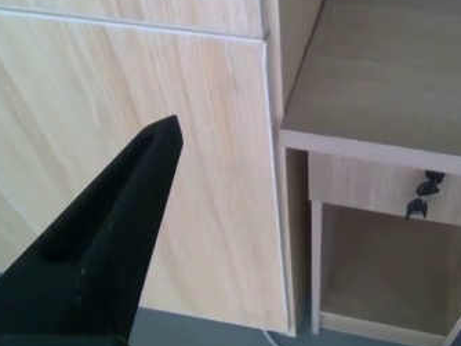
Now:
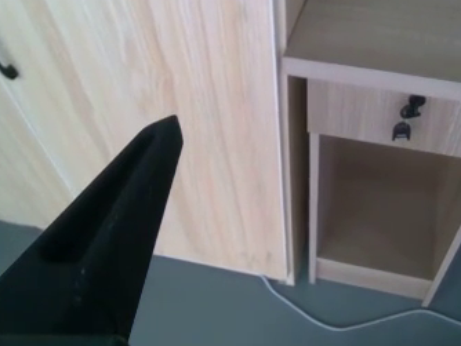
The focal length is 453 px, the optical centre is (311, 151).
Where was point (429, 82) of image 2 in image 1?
[450, 158]
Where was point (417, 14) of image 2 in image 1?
[432, 69]
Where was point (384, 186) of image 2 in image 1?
[390, 228]
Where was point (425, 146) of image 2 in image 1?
[443, 218]
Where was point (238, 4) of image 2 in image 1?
[226, 74]
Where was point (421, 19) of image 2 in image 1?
[437, 76]
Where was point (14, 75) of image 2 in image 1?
out of view
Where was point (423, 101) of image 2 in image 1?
[441, 177]
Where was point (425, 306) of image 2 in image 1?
out of view
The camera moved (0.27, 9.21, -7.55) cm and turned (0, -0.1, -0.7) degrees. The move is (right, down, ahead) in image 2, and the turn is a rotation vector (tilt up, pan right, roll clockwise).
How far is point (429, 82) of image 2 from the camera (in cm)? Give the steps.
In image 1: (450, 158)
Lens distortion: small
Corrected for the turn = (450, 158) rotated by (0, 0.1, 0.7) degrees = (451, 160)
Shift in y = 160 - 82 = 78 px
Pixels from centre = 160 - 151 = 9 px
Depth = (focal length · move down - pixels from centre · move ahead) / shift = (453 · 9.21 - 9 · (-7.55)) / 78 = (4172.13 - (-67.95)) / 78 = 4240.08 / 78 = 54.4 cm
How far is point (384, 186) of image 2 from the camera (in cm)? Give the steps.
In image 1: (390, 228)
Lens distortion: small
Corrected for the turn = (390, 228) rotated by (0, 0.1, 0.7) degrees = (390, 229)
Shift in y = 229 - 186 = 43 px
Pixels from centre = 229 - 151 = 78 px
Depth = (focal length · move down - pixels from centre · move ahead) / shift = (453 · 9.21 - 78 · (-7.55)) / 43 = (4172.13 - (-588.9)) / 43 = 4761.03 / 43 = 110.7 cm
